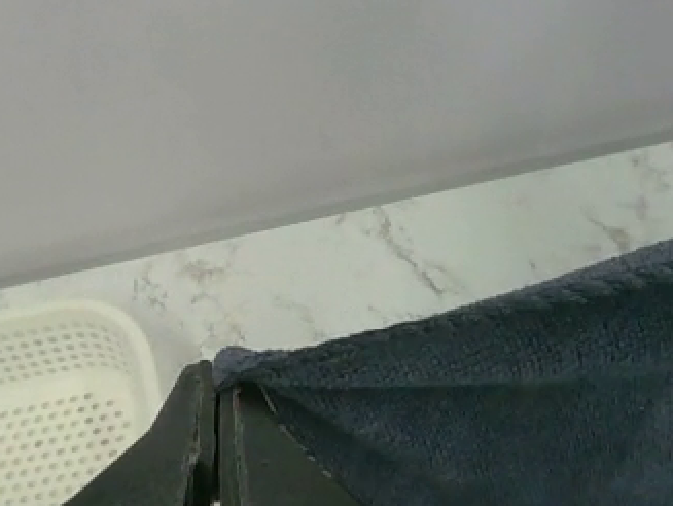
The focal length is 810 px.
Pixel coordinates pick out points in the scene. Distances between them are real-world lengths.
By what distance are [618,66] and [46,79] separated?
1.428 ft

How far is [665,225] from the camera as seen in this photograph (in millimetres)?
668

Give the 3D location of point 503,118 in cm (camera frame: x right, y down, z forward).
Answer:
(13.2, -10.9, 68.2)

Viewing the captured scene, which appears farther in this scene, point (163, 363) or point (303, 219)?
point (303, 219)

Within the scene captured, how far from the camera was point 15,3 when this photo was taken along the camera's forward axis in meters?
0.504

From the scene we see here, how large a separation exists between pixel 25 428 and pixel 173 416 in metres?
0.557

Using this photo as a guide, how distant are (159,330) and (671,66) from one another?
45.8 cm

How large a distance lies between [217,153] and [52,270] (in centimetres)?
19.6

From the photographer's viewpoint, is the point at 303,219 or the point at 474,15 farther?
the point at 303,219

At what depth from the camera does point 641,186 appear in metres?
0.693

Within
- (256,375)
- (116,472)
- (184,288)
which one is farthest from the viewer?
(184,288)

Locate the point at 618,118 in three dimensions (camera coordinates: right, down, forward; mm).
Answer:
(231, -111, 710)

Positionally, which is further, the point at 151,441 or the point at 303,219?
the point at 303,219

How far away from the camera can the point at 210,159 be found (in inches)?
25.65

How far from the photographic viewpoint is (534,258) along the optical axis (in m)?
0.662

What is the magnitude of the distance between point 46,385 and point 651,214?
0.500 metres

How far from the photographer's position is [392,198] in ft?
2.332

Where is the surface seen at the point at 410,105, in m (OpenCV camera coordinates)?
(0.056, -0.115, 0.650)

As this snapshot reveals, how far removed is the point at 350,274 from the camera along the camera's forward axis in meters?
0.670

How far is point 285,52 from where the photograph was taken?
58.3 centimetres

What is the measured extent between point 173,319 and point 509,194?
11.77 inches

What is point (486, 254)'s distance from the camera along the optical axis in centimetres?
66.8

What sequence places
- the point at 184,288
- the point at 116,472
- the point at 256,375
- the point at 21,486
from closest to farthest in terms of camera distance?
the point at 116,472 → the point at 256,375 → the point at 21,486 → the point at 184,288
